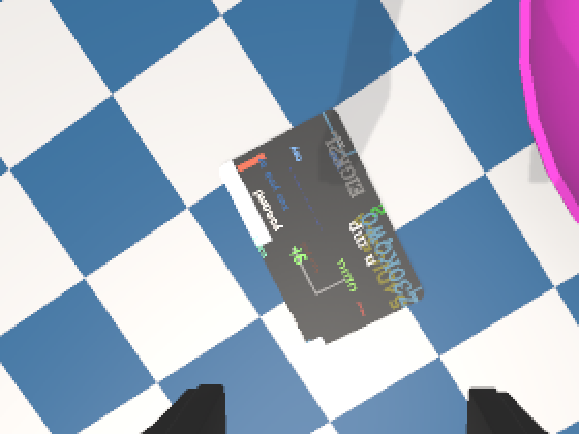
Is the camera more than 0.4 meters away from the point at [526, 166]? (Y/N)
N

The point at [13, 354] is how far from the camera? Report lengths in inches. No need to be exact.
10

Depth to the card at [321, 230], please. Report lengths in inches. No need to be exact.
9

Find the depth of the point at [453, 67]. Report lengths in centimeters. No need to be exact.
23

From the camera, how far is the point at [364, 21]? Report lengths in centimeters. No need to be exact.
23

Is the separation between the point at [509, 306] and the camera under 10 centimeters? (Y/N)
N

